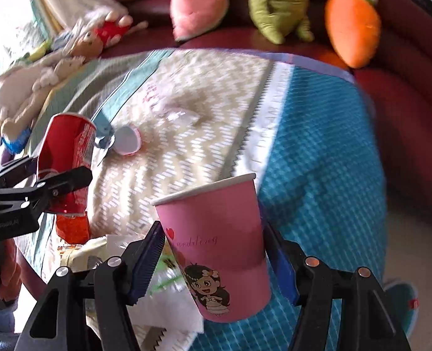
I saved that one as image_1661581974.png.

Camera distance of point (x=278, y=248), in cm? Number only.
8.8
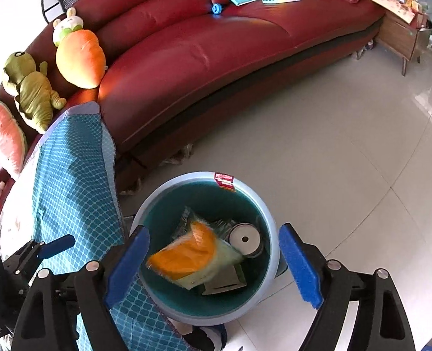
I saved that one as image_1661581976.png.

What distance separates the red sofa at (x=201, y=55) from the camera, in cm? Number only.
48.4
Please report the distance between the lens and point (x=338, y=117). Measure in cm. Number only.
71.6
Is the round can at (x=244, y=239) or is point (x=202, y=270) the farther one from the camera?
round can at (x=244, y=239)
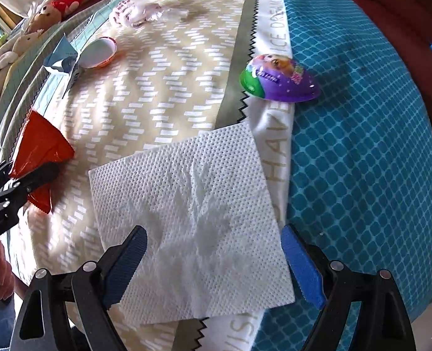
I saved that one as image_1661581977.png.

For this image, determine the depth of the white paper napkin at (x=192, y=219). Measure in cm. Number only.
12.7
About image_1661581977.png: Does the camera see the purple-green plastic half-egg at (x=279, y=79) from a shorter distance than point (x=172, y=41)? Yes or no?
yes
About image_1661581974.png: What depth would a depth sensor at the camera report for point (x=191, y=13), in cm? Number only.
57.3
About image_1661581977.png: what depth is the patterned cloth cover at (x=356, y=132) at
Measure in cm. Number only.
13.0
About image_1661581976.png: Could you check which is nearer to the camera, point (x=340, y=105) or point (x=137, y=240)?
point (x=137, y=240)
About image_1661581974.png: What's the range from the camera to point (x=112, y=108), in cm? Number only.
38.9
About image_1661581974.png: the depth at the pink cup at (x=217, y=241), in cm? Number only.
9.1
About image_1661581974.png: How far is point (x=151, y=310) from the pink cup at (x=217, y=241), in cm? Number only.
20.0
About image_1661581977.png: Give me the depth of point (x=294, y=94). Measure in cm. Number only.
12.6
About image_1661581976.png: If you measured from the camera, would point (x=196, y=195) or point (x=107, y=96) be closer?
point (x=196, y=195)
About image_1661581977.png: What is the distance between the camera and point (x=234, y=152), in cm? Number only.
13.5
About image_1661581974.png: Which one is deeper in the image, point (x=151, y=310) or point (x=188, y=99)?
point (x=188, y=99)
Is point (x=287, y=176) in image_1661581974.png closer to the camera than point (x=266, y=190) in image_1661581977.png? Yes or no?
no
